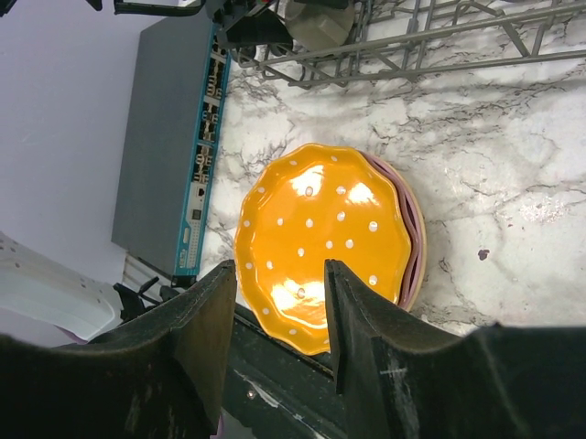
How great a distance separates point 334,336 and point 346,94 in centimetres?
33.2

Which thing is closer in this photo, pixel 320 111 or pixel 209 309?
pixel 209 309

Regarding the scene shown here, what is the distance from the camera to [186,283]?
578 mm

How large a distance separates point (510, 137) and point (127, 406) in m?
0.314

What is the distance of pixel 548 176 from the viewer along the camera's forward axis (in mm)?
262

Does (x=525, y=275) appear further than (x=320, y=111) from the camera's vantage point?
No

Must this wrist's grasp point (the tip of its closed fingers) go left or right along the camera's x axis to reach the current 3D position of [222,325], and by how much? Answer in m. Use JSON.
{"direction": "left", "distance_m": 0.019}

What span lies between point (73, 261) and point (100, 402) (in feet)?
2.607

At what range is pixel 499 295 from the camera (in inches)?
10.97

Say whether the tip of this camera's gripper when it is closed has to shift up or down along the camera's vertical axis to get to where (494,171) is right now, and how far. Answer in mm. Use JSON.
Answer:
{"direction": "up", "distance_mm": 61}

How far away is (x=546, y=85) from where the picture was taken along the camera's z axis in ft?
0.878

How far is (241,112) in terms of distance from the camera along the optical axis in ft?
1.768

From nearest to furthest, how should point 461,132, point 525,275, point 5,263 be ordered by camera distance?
point 525,275 → point 461,132 → point 5,263

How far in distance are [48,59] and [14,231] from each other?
1.045ft

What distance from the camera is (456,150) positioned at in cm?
31.1

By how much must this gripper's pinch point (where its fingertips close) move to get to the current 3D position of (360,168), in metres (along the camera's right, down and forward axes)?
(0.063, -0.067, 0.171)

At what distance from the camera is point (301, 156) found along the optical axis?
358mm

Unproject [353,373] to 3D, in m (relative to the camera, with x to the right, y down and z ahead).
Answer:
(0.014, 0.038, 0.089)

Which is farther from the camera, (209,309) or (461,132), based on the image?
(461,132)

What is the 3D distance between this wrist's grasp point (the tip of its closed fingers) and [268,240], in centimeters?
24.0

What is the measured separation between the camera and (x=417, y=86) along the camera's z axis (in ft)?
1.120

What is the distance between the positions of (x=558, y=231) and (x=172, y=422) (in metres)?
0.283

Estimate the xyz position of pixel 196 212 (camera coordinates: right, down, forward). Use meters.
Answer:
(-0.157, -0.015, 0.568)

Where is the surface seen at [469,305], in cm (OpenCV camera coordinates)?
(14.3, 6.9, 29.4)

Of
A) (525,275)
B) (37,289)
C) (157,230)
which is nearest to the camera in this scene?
(525,275)

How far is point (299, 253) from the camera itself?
1.187ft

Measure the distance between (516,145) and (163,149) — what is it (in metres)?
0.529
